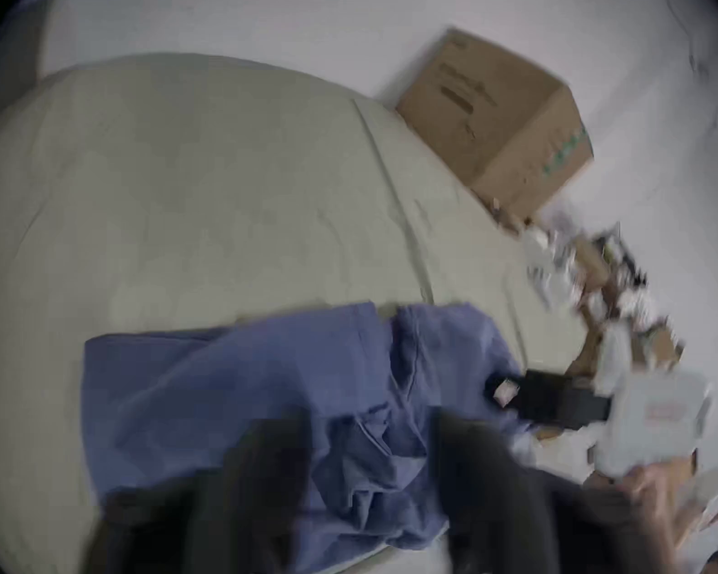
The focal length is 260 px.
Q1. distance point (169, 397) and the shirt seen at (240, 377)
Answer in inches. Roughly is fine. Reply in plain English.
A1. Estimated: 2 inches.

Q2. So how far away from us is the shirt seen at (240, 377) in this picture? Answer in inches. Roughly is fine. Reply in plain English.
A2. 6 inches.

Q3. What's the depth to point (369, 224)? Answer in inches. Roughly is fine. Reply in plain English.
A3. About 14 inches from the camera.

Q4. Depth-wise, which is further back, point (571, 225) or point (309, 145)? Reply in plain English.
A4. Point (571, 225), I'd say.

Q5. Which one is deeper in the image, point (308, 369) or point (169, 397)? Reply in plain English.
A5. Point (308, 369), by depth.

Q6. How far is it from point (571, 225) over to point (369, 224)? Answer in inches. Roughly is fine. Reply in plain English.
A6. About 55 inches, straight-line.

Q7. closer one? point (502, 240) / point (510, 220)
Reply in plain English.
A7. Closer: point (502, 240)

